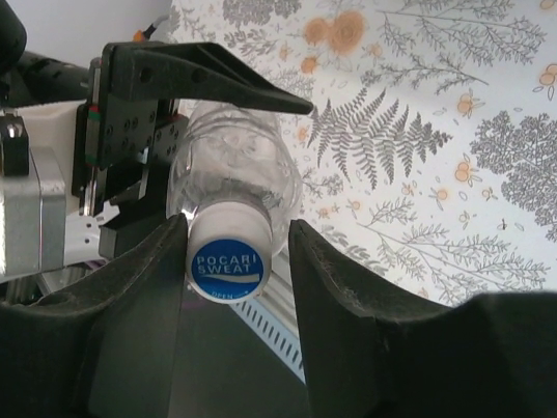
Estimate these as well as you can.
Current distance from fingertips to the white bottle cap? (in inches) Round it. 1
